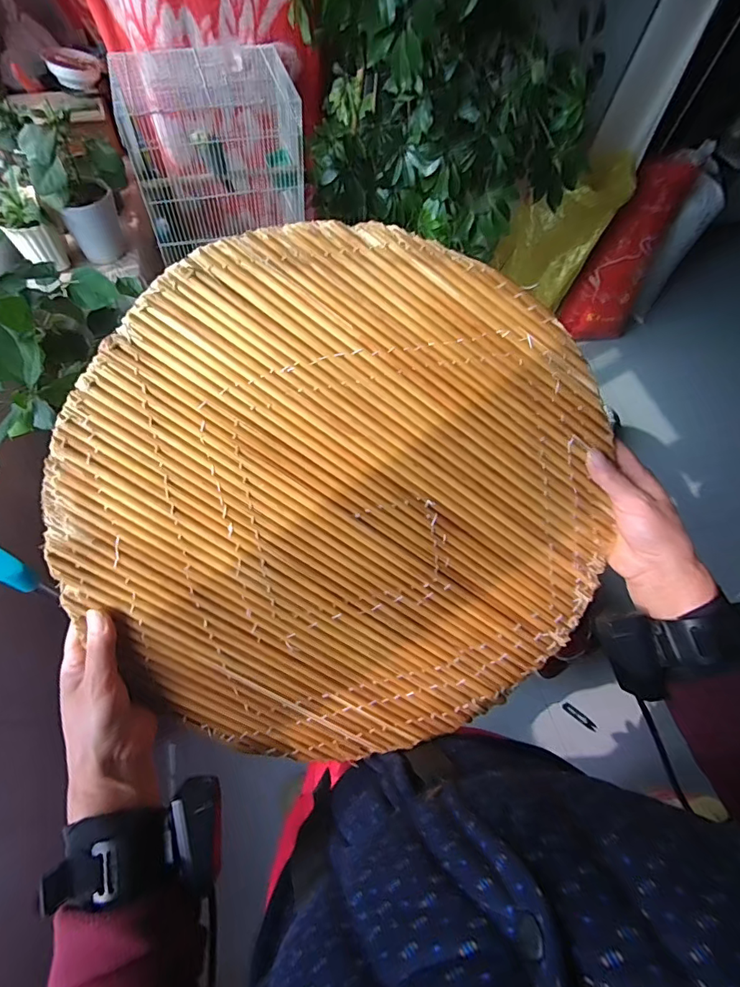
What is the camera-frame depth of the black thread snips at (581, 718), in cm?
128.2
